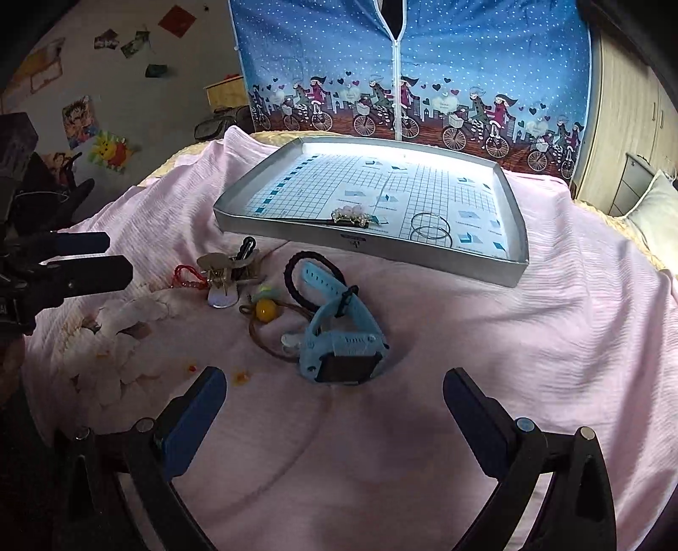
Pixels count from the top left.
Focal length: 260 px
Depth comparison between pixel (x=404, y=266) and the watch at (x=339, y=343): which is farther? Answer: pixel (x=404, y=266)
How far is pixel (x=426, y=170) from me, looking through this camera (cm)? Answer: approx. 34.9 centimetres
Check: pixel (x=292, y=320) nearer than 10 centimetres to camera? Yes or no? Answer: no
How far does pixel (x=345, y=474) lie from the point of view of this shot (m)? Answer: approx. 0.113 metres
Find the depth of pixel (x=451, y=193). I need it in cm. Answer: approx. 30.5 centimetres
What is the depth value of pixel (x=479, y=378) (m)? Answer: approx. 0.150 metres
